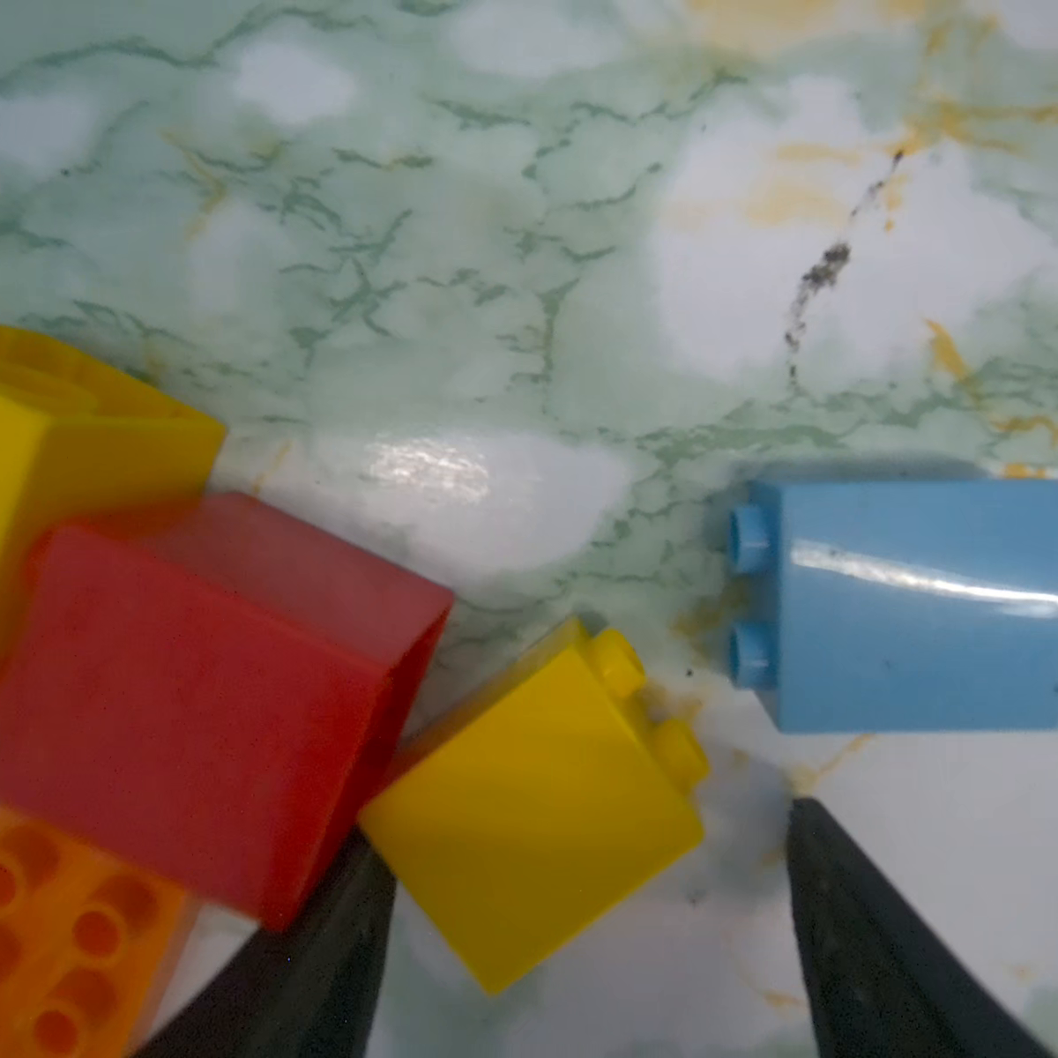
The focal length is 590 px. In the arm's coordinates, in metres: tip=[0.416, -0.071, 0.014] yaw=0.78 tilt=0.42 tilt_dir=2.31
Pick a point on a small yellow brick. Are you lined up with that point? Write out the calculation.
Small yellow brick: pixel (529, 812)
Spot straight below the gripper: (579, 831)
Offset right in the picture ≈ -0.006 m
Offset up in the picture ≈ 0.012 m
Picture right, in the arm's axes = (cos(yaw), sin(yaw)) = (cos(0.78), sin(0.78)) = (0.711, 0.703)
Picture up, in the arm's axes = (-sin(yaw), cos(yaw)) = (-0.703, 0.711)
Move = offset right · picture right + offset up · picture up = -0.006 · (0.711, 0.703) + 0.012 · (-0.703, 0.711) = (-0.013, 0.004) m
New position = tip + move = (0.416, -0.071) + (-0.013, 0.004) = (0.403, -0.067) m
Distance to move = √((-0.013)² + 0.004²) = 0.014 m
Lined up (within 0.02 m)? 0.014 < 0.02, so yes
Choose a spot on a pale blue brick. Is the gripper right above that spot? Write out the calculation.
Pale blue brick: pixel (913, 605)
Spot straight below the gripper: (579, 831)
Offset right in the picture ≈ 0.044 m
Offset up in the picture ≈ 0.037 m
Picture right, in the arm's axes = (cos(yaw), sin(yaw)) = (cos(0.78), sin(0.78)) = (0.711, 0.703)
Picture up, in the arm's axes = (-sin(yaw), cos(yaw)) = (-0.703, 0.711)
Move = offset right · picture right + offset up · picture up = 0.044 · (0.711, 0.703) + 0.037 · (-0.703, 0.711) = (0.005, 0.057) m
New position = tip + move = (0.416, -0.071) + (0.005, 0.057) = (0.421, -0.014) m
Distance to move = √(0.005² + 0.057²) = 0.057 m
Lined up (within 0.02 m)? 0.057 ≥ 0.02, so no
